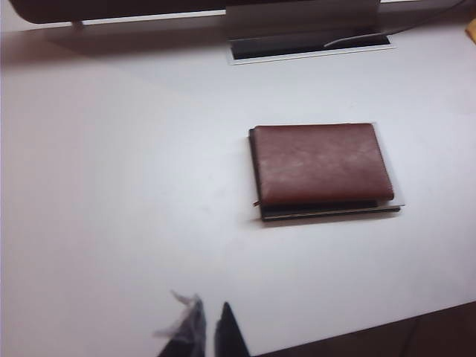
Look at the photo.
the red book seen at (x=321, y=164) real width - 22.3 centimetres.
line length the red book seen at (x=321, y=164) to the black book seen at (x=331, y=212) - 8.1 centimetres.
